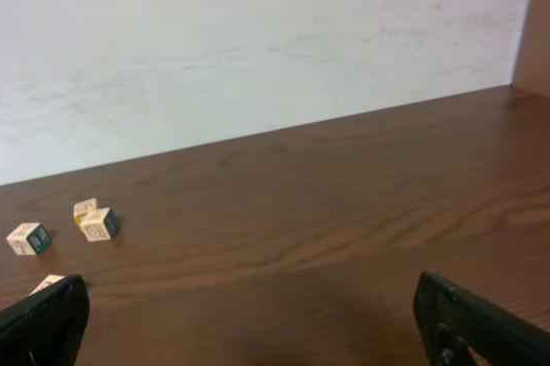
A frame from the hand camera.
The forward offset of the white block at pixel (99, 222) from the gripper's fingertips along the tool axis is 10.6 inches.
The forward offset of the yellow-sided block at pixel (86, 206) from the gripper's fingertips along the tool axis is 12.1 inches.
The lateral correction needed for the white block at pixel (99, 222) is to the left.
The arm's lateral step to align the jaws with the yellow-sided block at pixel (86, 206) is 8.3 inches left.
